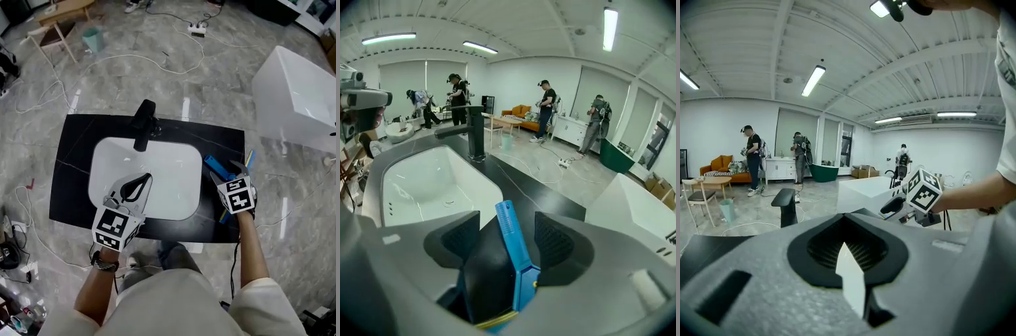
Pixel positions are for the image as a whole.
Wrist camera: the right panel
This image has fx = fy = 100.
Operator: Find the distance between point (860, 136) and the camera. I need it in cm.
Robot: 499.3 cm
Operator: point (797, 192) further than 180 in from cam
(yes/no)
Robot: no
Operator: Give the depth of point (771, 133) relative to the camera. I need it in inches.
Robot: 107.2 in
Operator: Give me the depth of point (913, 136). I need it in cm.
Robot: 385.7 cm
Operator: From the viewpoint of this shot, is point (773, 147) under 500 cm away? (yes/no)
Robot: yes
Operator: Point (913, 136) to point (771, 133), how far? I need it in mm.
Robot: 5619 mm
